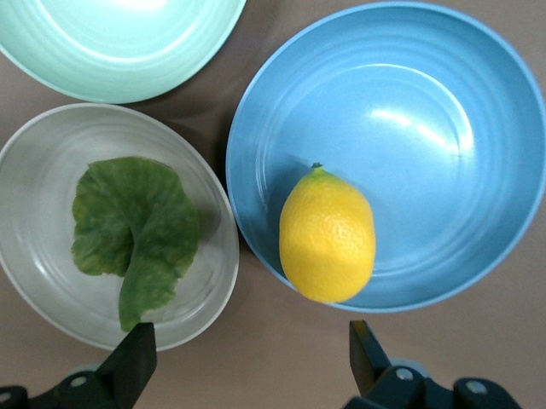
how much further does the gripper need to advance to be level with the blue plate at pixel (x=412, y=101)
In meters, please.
About 0.062 meters along the axis.
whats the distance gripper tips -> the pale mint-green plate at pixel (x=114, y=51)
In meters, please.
Around 0.204 meters, I'd say.
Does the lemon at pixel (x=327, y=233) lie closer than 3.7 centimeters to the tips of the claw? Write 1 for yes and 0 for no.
0
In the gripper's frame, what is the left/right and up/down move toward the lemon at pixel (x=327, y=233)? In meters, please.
It's 0.041 meters right and 0.041 meters up in the gripper's frame.
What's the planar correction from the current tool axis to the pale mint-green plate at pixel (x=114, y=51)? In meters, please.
Go 0.099 meters left and 0.158 meters up.
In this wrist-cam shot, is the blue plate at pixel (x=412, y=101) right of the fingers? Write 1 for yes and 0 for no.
1
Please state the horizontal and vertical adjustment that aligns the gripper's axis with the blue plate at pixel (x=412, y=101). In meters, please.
Move 0.100 meters right and 0.121 meters up.
